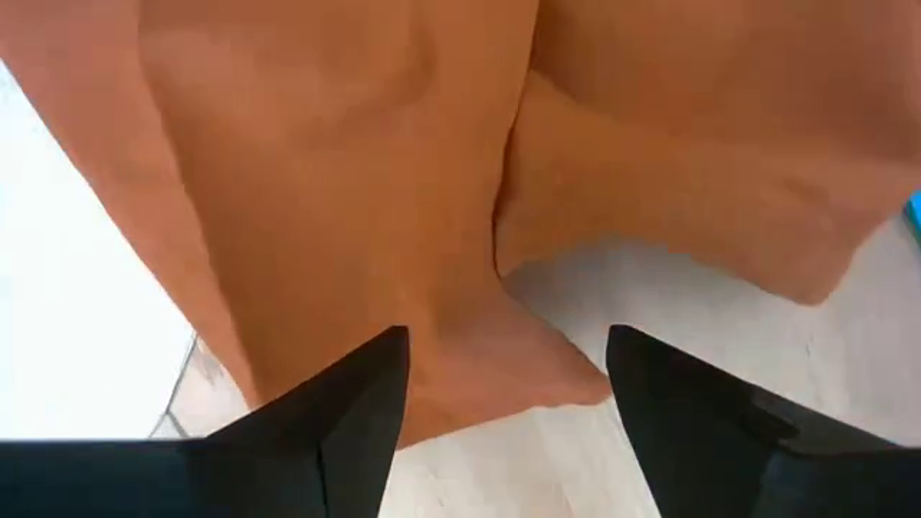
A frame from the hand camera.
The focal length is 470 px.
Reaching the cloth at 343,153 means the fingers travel 2 in left, 1 in up and 2 in forward.
